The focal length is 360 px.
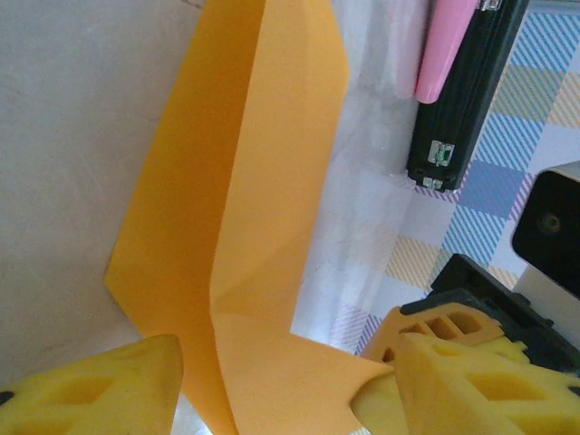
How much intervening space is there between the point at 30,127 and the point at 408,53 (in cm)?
27.5

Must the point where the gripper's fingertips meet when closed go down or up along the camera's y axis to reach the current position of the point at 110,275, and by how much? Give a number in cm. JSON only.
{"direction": "up", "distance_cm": 2.1}

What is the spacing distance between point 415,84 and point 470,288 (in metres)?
0.23

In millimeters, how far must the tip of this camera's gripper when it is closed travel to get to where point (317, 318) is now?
216

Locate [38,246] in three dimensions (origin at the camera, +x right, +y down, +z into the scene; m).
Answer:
(-0.049, 0.005, 0.069)

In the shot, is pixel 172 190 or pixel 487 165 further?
pixel 487 165

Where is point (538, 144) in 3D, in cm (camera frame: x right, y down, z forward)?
(42.7, -12.5, 59.2)

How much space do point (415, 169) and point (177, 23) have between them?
40.7 cm

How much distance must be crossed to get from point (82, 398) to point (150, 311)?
0.03 meters

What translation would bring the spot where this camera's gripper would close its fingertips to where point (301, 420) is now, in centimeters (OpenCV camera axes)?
(0.5, 3.4, 2.8)

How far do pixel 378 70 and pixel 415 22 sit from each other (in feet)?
0.24

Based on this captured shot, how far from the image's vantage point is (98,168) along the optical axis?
7.5 cm

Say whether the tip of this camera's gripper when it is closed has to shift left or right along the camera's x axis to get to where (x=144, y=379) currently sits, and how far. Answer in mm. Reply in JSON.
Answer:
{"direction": "left", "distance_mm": 29}

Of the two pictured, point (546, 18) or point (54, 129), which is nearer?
point (54, 129)

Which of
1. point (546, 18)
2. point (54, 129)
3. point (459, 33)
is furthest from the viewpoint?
point (546, 18)

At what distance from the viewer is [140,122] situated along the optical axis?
0.264ft

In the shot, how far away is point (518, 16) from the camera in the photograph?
0.28 metres

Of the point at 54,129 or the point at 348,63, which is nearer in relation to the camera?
the point at 54,129

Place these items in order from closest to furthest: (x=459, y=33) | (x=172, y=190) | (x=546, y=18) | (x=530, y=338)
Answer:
1. (x=172, y=190)
2. (x=530, y=338)
3. (x=459, y=33)
4. (x=546, y=18)

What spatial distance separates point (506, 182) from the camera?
612mm

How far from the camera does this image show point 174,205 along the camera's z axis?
88 millimetres

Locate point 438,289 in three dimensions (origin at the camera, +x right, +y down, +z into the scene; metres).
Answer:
(0.079, 0.037, 0.184)

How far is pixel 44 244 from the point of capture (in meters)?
0.07

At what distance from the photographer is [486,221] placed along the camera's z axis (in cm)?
62.4

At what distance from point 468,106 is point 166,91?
1.142 ft

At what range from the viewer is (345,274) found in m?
0.34

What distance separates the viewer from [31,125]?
0.200ft
